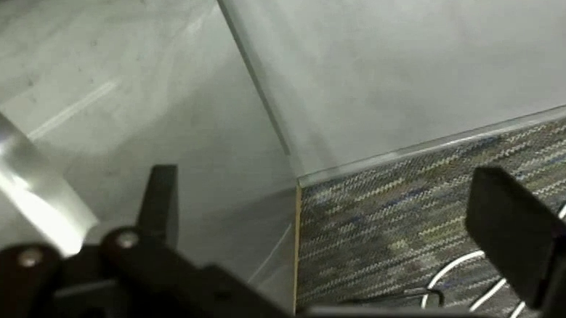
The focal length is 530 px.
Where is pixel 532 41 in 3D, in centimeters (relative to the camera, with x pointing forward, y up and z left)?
(105.7, 22.6, -46.9)

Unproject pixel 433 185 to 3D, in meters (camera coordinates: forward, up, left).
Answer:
(1.306, -0.060, -0.350)

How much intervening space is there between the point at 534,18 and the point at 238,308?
1.09 meters

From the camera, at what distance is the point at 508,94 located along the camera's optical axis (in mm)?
1118

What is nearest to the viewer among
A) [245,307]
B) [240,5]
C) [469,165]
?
[245,307]

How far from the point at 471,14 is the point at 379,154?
0.35 m

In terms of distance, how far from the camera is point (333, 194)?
132.4 cm

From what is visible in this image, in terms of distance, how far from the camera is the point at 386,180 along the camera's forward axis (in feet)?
4.25

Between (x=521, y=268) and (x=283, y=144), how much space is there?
3.513ft

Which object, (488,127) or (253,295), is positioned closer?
(253,295)

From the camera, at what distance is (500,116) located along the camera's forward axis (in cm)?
114.4

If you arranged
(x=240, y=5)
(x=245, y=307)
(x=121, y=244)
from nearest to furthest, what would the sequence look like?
(x=245, y=307) → (x=121, y=244) → (x=240, y=5)

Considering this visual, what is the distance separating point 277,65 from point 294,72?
1.55 inches

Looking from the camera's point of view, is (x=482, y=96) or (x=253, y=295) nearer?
(x=253, y=295)

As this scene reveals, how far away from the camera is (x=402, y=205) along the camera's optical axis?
134.7cm

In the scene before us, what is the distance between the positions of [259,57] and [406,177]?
459 millimetres

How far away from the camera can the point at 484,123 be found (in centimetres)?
115.6

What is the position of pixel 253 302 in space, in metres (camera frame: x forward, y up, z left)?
(0.089, -0.024, 0.005)

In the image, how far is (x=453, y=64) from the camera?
1096 mm

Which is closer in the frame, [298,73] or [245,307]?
[245,307]

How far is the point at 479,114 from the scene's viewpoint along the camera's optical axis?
114.7 cm

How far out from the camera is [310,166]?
1255mm

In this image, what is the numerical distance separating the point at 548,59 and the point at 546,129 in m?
0.17
